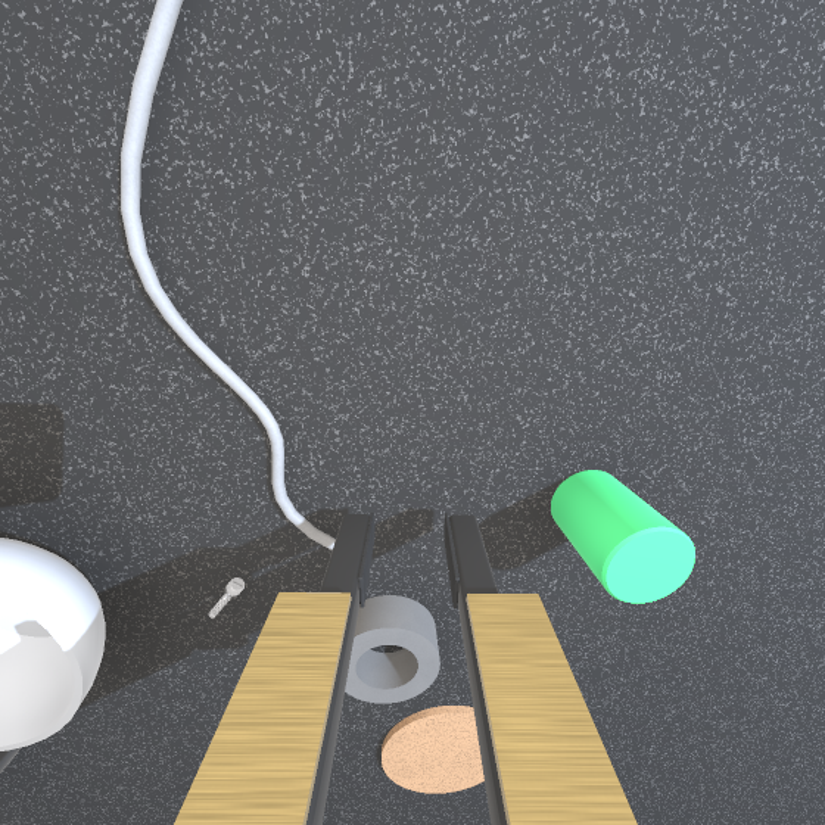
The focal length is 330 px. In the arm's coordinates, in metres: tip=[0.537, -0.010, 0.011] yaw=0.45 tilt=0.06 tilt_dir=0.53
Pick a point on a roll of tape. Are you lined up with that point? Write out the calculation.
Roll of tape: pixel (399, 665)
Where the gripper would land: (407, 505)
Error right in the image ≈ -0.004 m
Error up in the image ≈ -0.098 m
Image right, in the arm's axes = (cos(yaw), sin(yaw)) = (cos(0.45), sin(0.45)) = (0.900, 0.435)
Image up, in the arm's axes = (-sin(yaw), cos(yaw)) = (-0.435, 0.900)
Move = error right · image right + error up · image up = -0.004 · (0.900, 0.435) + (-0.098) · (-0.435, 0.900) = (0.039, -0.090) m
Target = tip + move = (0.537, -0.010) + (0.039, -0.090) = (0.576, -0.100) m
Distance to move = √(0.039² + (-0.090)²) = 0.098 m
Lined up (within 0.02 m)? 0.098 ≥ 0.02, so no
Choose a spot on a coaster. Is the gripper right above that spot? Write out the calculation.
Coaster: pixel (435, 750)
Where the gripper would land: (407, 505)
Error right in the image ≈ 0.019 m
Error up in the image ≈ -0.184 m
Image right, in the arm's axes = (cos(yaw), sin(yaw)) = (cos(0.45), sin(0.45)) = (0.900, 0.435)
Image up, in the arm's axes = (-sin(yaw), cos(yaw)) = (-0.435, 0.900)
Move = error right · image right + error up · image up = 0.019 · (0.900, 0.435) + (-0.184) · (-0.435, 0.900) = (0.097, -0.157) m
Target = tip + move = (0.537, -0.010) + (0.097, -0.157) = (0.634, -0.167) m
Distance to move = √(0.097² + (-0.157)²) = 0.185 m
Lined up (within 0.02 m)? 0.185 ≥ 0.02, so no
